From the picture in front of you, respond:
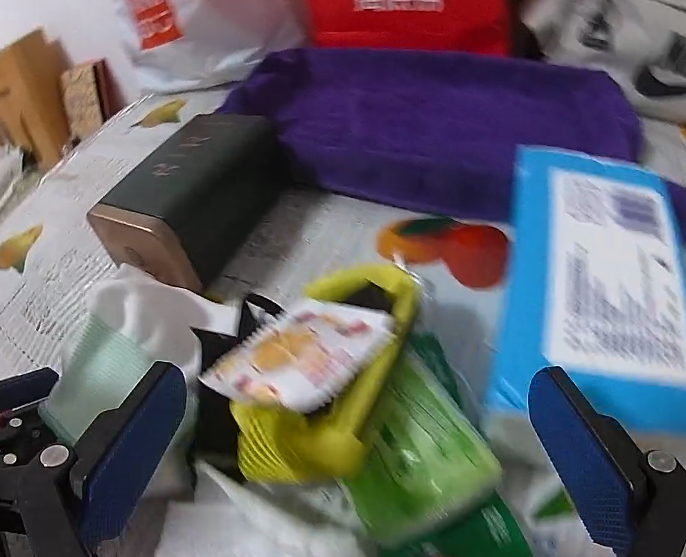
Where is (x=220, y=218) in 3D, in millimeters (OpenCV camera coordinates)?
(-74, -35, 250)

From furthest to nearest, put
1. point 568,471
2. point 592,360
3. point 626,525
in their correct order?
point 592,360, point 568,471, point 626,525

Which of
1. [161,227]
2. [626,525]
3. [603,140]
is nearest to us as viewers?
[626,525]

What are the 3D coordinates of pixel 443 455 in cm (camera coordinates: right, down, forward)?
(3.4, 6.2, 13.6)

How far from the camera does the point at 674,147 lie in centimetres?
29.6

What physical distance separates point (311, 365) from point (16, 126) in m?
1.234

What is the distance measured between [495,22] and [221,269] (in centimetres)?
35.0

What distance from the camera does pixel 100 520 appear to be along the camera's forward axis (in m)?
0.064

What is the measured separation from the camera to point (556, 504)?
5.73 inches

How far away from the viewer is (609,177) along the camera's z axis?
0.186 metres

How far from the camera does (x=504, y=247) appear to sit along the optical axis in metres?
0.247

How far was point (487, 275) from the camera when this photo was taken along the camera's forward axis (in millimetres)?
235

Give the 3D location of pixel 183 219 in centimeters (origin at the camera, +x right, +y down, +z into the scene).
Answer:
(-8.8, -3.1, 22.2)

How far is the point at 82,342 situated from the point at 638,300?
0.238 meters

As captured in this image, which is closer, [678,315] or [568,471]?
[568,471]

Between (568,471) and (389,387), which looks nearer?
(568,471)

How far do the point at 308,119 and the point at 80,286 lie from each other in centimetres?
25.0

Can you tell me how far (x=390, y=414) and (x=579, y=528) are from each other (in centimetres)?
9.9

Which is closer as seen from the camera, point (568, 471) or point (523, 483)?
point (568, 471)

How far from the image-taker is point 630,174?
186 millimetres

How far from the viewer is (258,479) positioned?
0.147m

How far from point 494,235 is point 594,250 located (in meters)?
0.097

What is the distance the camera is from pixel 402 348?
0.529 feet
